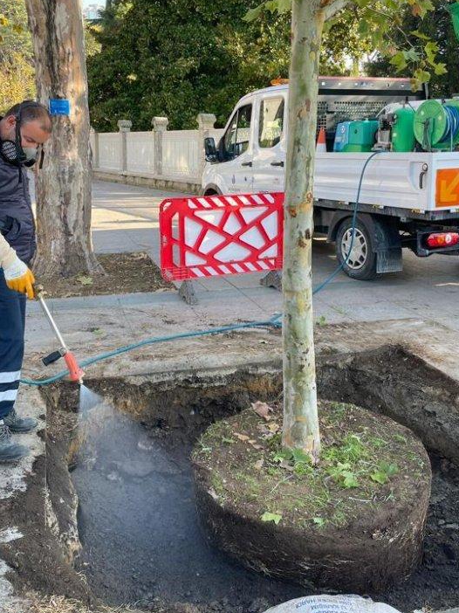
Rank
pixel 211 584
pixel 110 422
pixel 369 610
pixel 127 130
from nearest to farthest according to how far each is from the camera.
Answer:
pixel 369 610
pixel 211 584
pixel 110 422
pixel 127 130

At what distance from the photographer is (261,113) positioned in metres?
8.87

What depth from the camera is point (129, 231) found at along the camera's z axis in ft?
39.2

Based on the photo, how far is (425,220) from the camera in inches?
274

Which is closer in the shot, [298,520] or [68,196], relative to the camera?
[298,520]

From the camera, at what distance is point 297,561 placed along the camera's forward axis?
318cm

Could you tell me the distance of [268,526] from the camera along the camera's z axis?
3.19 meters

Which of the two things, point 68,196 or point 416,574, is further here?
point 68,196

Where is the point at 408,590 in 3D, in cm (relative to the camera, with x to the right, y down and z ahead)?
(89, 140, 333)

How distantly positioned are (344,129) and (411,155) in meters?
1.74

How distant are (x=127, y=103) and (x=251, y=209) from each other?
65.1ft

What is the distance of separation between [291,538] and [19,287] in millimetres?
1895

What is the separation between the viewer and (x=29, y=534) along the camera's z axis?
312 centimetres

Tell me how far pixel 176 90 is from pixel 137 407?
20283mm

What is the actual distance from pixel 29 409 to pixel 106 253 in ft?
17.6

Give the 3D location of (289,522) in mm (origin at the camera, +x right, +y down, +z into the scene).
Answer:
(283, 1021, 3172)

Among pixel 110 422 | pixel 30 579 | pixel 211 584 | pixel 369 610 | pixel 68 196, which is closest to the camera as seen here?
pixel 369 610

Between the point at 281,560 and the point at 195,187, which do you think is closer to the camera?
the point at 281,560

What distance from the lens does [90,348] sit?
5.61m

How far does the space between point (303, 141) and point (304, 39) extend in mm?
486

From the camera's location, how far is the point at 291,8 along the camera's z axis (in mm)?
2979

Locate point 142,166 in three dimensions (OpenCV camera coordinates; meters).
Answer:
(-3.00, -4.84, 22.26)

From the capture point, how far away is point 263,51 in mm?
21972
